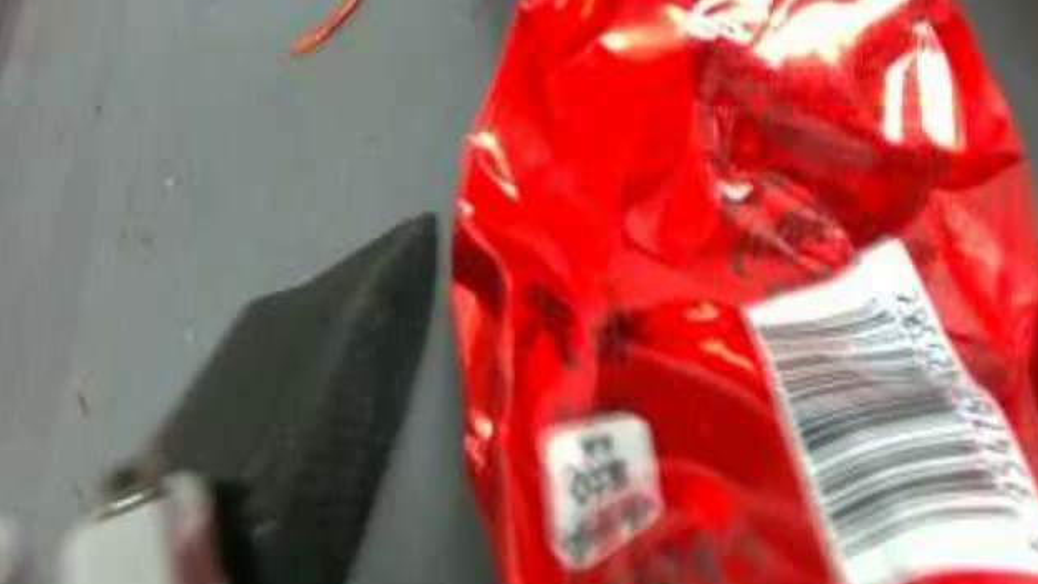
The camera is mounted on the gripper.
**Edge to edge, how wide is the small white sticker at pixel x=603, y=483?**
around 11 mm

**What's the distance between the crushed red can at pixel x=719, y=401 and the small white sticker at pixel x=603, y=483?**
around 13 mm

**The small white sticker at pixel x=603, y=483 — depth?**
around 78 mm

